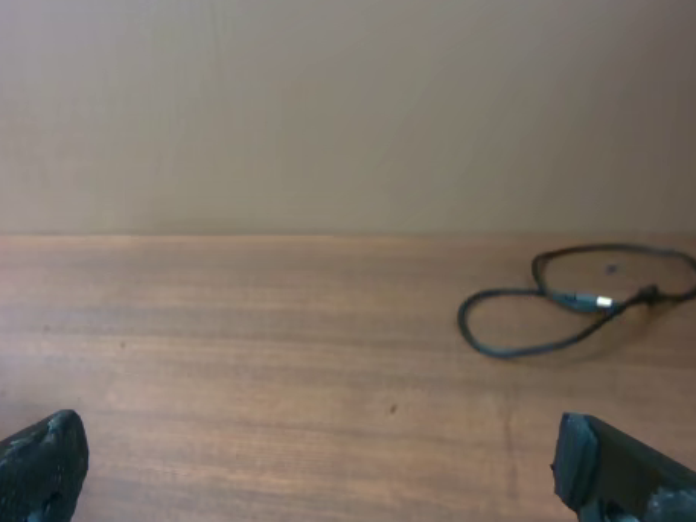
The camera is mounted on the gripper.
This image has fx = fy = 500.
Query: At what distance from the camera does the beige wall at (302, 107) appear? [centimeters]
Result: 57.7 centimetres
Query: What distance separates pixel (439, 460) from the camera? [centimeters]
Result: 32.0 centimetres
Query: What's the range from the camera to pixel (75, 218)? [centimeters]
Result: 67.9 centimetres
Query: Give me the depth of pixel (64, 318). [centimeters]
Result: 49.2 centimetres
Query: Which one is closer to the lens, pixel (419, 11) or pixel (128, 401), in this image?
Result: pixel (128, 401)
